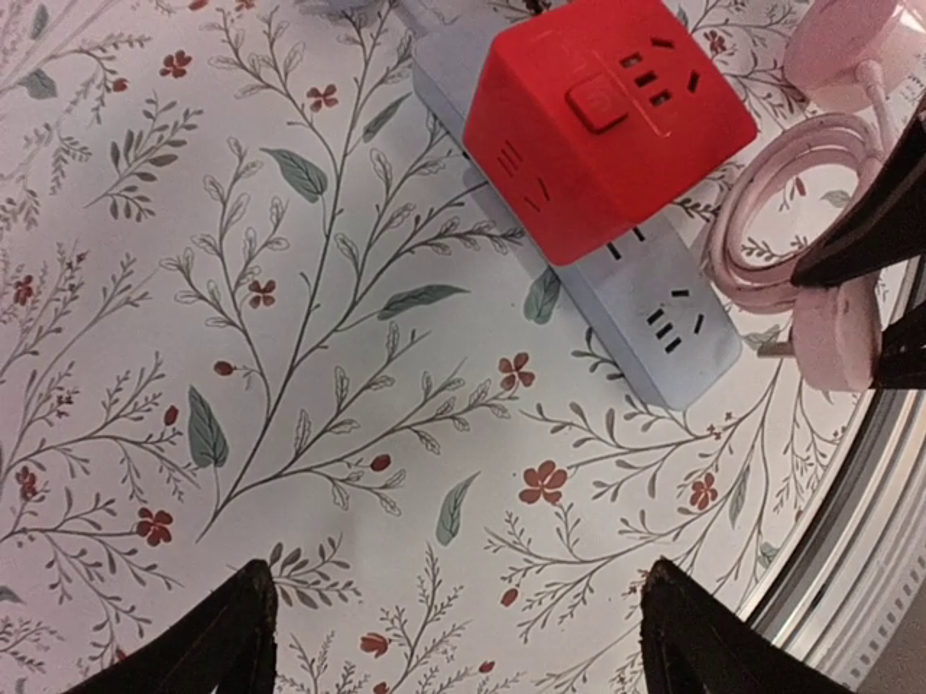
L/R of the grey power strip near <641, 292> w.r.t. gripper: right
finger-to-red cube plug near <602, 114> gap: 4.4 inches
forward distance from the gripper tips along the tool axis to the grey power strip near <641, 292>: 3.9 inches
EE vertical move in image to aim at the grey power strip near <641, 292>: up
